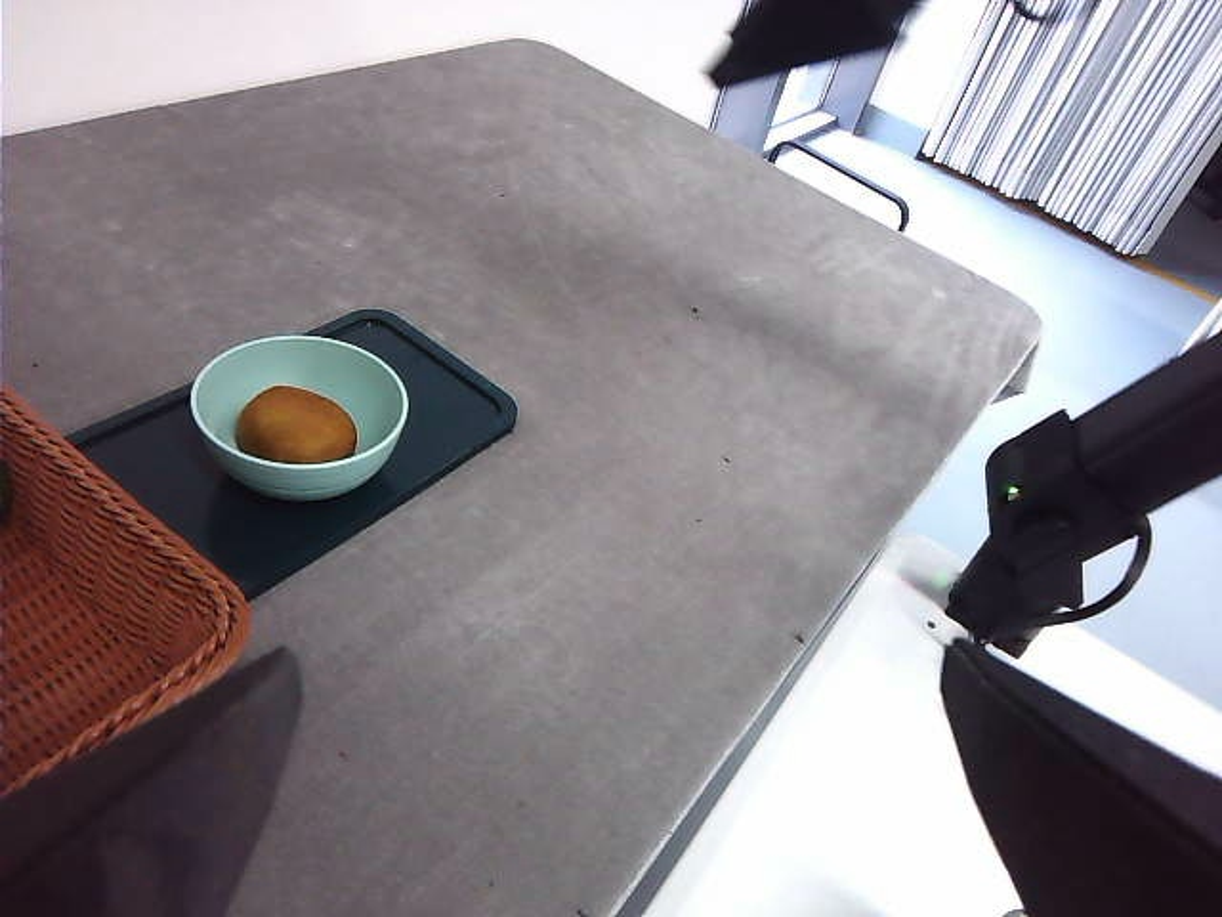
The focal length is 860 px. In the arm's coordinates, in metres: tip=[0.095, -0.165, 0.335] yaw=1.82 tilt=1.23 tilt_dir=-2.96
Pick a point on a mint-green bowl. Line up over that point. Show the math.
Mint-green bowl: pixel (306, 480)
Spot straight below the gripper: below the picture
Gap right in the picture ≈ -0.134 m
Gap up in the picture ≈ 0.294 m
Picture right, in the arm's axes = (cos(yaw), sin(yaw)) = (cos(1.82), sin(1.82)) = (-0.247, 0.969)
Picture up, in the arm's axes = (-sin(yaw), cos(yaw)) = (-0.969, -0.247)
Move = gap right × picture right + gap up × picture up = -0.134 × (-0.247, 0.969) + 0.294 × (-0.969, -0.247) = (-0.252, -0.202) m
Goal = tip + move = (0.095, -0.165) + (-0.252, -0.202) = (-0.157, -0.367) m
Distance to move = √((-0.252)² + (-0.202)²) = 0.323 m
Lined up to begin with (within 0.02 m)? 0.323 ≥ 0.02, so no
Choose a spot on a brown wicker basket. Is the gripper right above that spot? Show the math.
Brown wicker basket: pixel (96, 595)
Spot straight below the gripper: below the picture
Gap right in the picture ≈ -0.217 m
Gap up in the picture ≈ 0.217 m
Picture right, in the arm's axes = (cos(yaw), sin(yaw)) = (cos(1.82), sin(1.82)) = (-0.247, 0.969)
Picture up, in the arm's axes = (-sin(yaw), cos(yaw)) = (-0.969, -0.247)
Move = gap right × picture right + gap up × picture up = -0.217 × (-0.247, 0.969) + 0.217 × (-0.969, -0.247) = (-0.157, -0.264) m
Goal = tip + move = (0.095, -0.165) + (-0.157, -0.264) = (-0.062, -0.429) m
Distance to move = √((-0.157)² + (-0.264)²) = 0.307 m
Lined up (within 0.02 m)? 0.307 ≥ 0.02, so no
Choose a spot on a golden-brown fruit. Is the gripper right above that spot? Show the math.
Golden-brown fruit: pixel (298, 425)
Spot straight below the gripper: below the picture
Gap right in the picture ≈ -0.148 m
Gap up in the picture ≈ 0.332 m
Picture right, in the arm's axes = (cos(yaw), sin(yaw)) = (cos(1.82), sin(1.82)) = (-0.247, 0.969)
Picture up, in the arm's axes = (-sin(yaw), cos(yaw)) = (-0.969, -0.247)
Move = gap right × picture right + gap up × picture up = -0.148 × (-0.247, 0.969) + 0.332 × (-0.969, -0.247) = (-0.285, -0.225) m
Goal = tip + move = (0.095, -0.165) + (-0.285, -0.225) = (-0.190, -0.390) m
Distance to move = √((-0.285)² + (-0.225)²) = 0.363 m
Lined up (within 0.02 m)? 0.363 ≥ 0.02, so no
